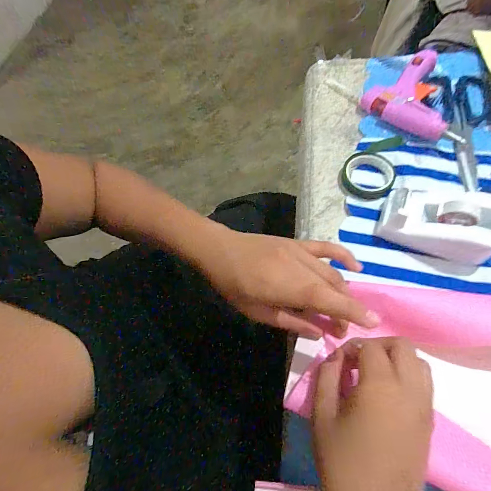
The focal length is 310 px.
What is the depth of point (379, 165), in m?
0.346
